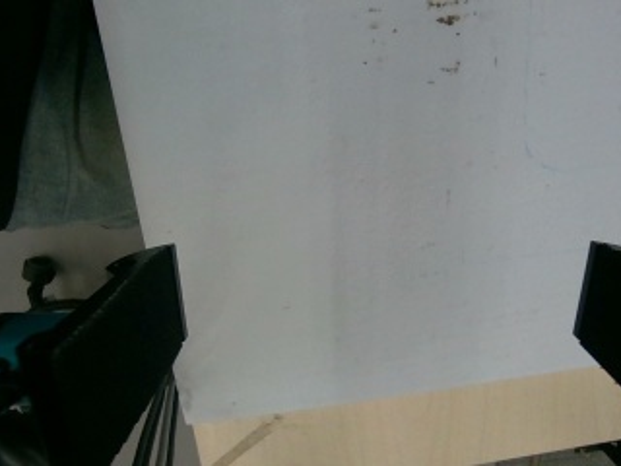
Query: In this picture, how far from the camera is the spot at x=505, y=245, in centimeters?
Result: From the lens, the spot at x=505, y=245 is about 34.1 centimeters away.
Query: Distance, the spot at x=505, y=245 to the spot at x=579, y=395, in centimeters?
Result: The Euclidean distance from the spot at x=505, y=245 to the spot at x=579, y=395 measures 21.4 centimeters.
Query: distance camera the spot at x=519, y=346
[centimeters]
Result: From the lens, the spot at x=519, y=346 is about 37.2 centimeters away.
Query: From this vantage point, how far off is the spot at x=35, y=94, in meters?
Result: The camera is separated from the spot at x=35, y=94 by 0.353 meters.
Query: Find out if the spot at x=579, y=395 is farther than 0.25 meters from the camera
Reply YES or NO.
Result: YES
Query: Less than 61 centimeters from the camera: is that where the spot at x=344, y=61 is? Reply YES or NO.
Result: YES
